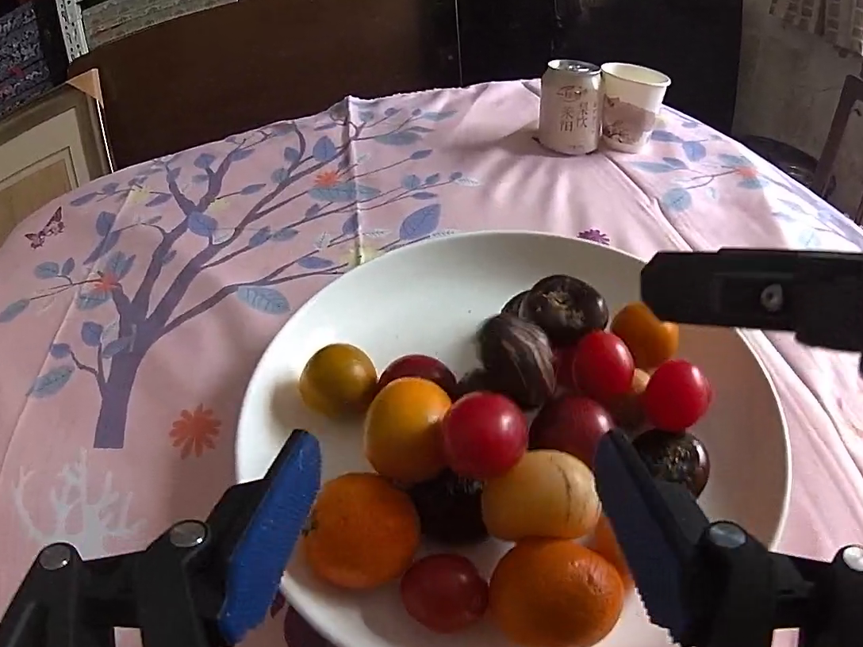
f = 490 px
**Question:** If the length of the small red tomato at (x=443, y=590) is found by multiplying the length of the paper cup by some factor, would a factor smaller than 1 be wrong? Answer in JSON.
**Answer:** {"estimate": "no"}

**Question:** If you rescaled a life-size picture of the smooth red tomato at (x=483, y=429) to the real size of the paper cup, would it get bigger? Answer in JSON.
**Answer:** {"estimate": "yes"}

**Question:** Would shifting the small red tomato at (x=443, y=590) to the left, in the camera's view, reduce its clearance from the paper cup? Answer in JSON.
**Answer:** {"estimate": "no"}

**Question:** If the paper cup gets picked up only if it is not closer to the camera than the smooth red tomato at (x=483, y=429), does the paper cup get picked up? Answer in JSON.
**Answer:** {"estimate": "yes"}

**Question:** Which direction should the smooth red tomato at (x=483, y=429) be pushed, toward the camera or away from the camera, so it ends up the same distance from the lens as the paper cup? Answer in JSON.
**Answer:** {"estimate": "away from the camera"}

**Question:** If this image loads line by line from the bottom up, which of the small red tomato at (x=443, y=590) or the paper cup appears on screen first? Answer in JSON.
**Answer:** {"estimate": "the small red tomato"}

